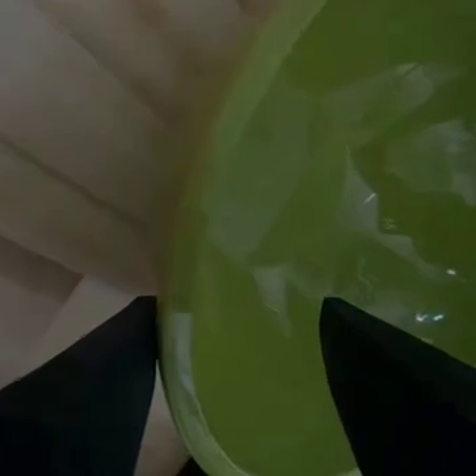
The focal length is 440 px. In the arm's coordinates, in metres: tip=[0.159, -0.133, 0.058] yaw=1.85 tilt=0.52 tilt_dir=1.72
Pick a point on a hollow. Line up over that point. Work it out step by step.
Hollow: at (411, 168)
Going straight down, the gripper lands at: (133, 218)
Offset right in the image ≈ 0.104 m
Offset up in the image ≈ 0.015 m
Image right, in the arm's axes = (cos(yaw), sin(yaw)) = (cos(1.85), sin(1.85)) = (-0.276, 0.961)
Image up, in the arm's axes = (-sin(yaw), cos(yaw)) = (-0.961, -0.276)
Move = offset right × image right + offset up × image up = 0.104 × (-0.276, 0.961) + 0.015 × (-0.961, -0.276) = (-0.043, 0.096) m
Target = tip + move = (0.159, -0.133) + (-0.043, 0.096) = (0.116, -0.037) m
Distance to move = √((-0.043)² + 0.096²) = 0.105 m
Lined up before moving (within 0.02 m)? 0.105 ≥ 0.02, so no
